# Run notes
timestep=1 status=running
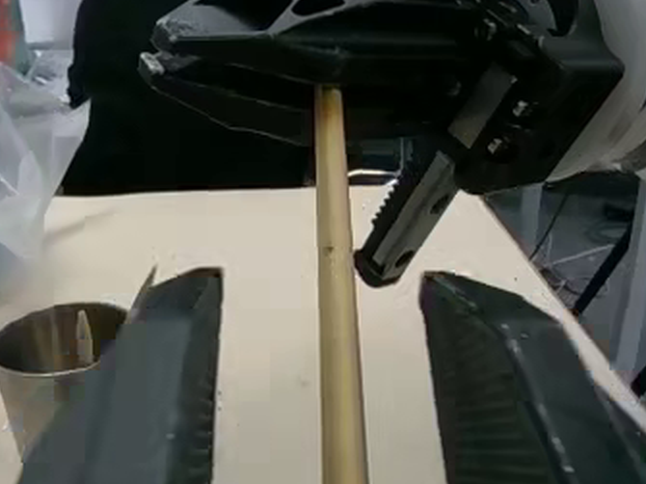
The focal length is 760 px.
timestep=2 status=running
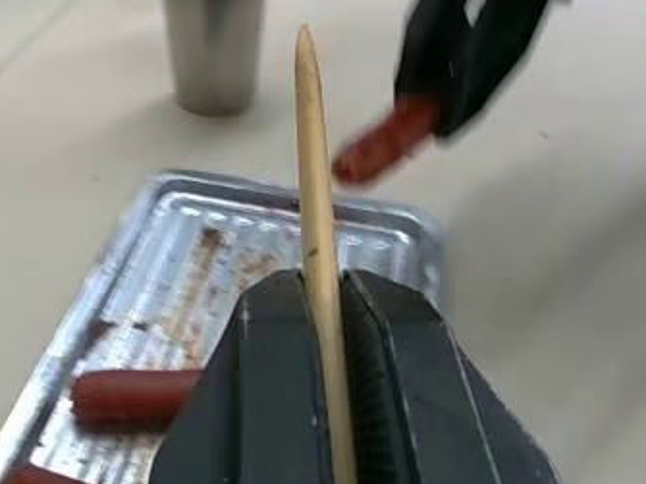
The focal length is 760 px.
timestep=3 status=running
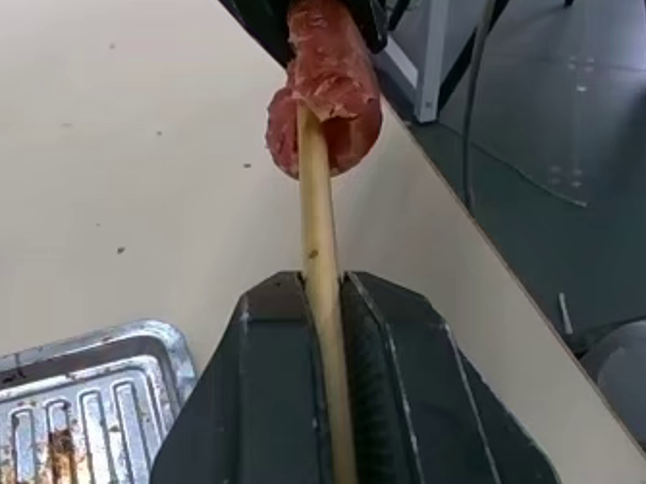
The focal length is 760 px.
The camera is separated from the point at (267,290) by 8.5cm.
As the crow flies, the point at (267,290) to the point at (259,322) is 0.9cm.
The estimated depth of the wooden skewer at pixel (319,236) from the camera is 10.3cm.
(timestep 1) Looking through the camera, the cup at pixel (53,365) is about 32.6cm away.
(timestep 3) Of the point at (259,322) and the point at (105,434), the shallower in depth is the point at (259,322).
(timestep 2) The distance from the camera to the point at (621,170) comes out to 41.5cm.
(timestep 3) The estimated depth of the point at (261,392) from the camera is 6.8cm.
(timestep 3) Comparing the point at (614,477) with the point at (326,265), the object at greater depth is the point at (614,477).
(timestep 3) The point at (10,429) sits 26.2cm from the camera.
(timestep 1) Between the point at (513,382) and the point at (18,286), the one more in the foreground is the point at (513,382).
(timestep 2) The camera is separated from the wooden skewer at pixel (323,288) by 9.5cm.
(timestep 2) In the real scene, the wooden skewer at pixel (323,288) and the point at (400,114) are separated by 20.0cm, point to point.
